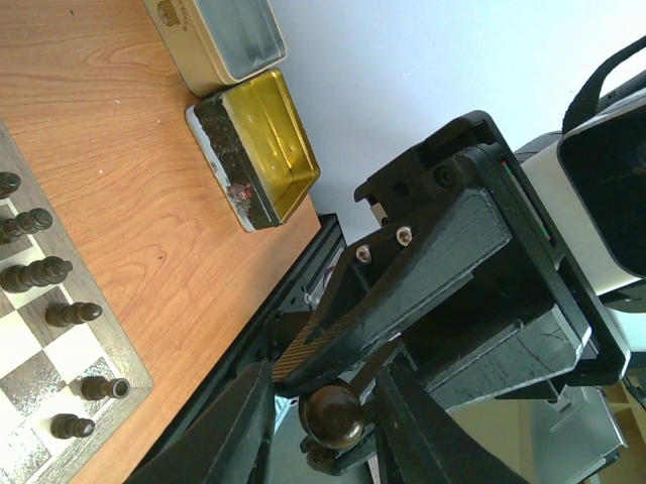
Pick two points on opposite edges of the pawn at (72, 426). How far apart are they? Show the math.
True size ≈ 2.9 cm
Endpoints: (50, 426), (94, 426)
Size in pixels = 94 − 50 = 44 px
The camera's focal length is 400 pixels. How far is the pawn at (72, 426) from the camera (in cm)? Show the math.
Depth = focal length × true size / size in pixels = 400 × 2.9 / 44 = 26.4 cm
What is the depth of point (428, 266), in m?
0.106
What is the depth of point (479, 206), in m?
0.114
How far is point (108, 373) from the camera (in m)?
0.292
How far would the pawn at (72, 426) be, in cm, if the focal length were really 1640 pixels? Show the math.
Depth = focal length × true size / size in pixels = 1640 × 2.9 / 44 = 108.1 cm
